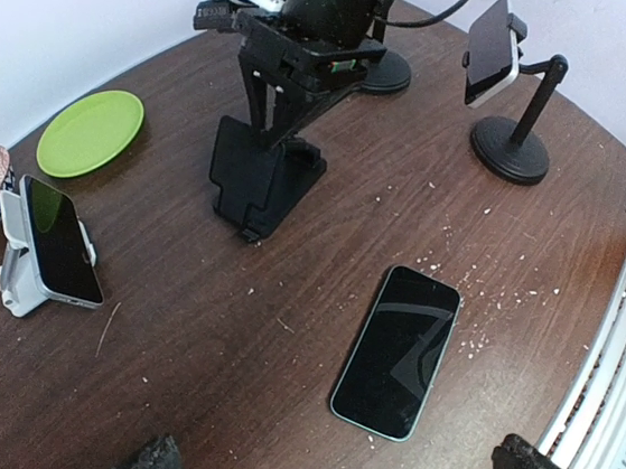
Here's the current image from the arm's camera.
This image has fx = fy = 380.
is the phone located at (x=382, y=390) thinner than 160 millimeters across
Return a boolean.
True
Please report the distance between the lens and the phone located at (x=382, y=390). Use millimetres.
290 millimeters
